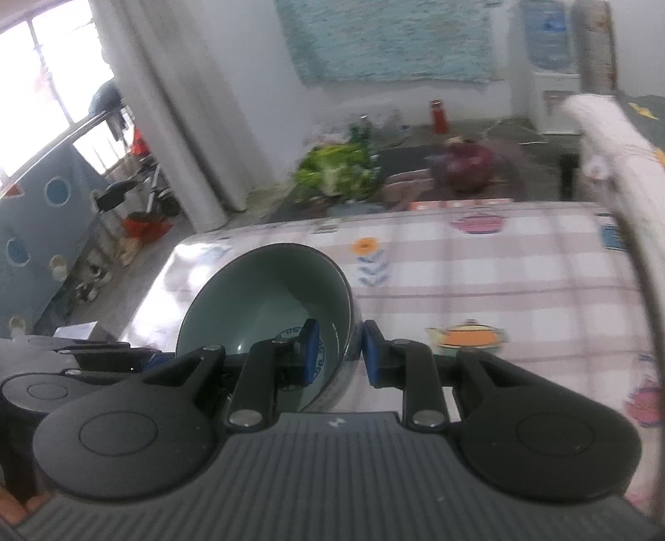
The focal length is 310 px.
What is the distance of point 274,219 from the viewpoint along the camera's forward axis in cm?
67.1

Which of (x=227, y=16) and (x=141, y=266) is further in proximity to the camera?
(x=141, y=266)

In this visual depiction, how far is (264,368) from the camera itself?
0.258 ft

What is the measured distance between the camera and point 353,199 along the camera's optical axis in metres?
0.62

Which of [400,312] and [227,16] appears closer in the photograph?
[400,312]

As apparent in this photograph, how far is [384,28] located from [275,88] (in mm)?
772

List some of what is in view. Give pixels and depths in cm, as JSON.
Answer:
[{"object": "bowl", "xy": [266, 308], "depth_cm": 19.6}]

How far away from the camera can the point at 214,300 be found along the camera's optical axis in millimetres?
183

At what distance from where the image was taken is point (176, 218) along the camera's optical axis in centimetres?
210.7

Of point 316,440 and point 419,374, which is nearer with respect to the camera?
point 316,440

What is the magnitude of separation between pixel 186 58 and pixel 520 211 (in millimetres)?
1772

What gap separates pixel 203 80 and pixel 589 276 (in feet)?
6.05

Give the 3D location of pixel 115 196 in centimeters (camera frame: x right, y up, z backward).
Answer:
(-149.9, 39.2, -168.0)

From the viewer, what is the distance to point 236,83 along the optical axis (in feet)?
4.85

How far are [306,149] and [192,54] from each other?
95.5 cm

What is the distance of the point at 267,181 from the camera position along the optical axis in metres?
1.86

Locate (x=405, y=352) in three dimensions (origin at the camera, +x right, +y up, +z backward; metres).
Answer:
(0.021, -0.030, -0.091)

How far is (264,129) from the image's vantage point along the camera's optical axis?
5.561 ft
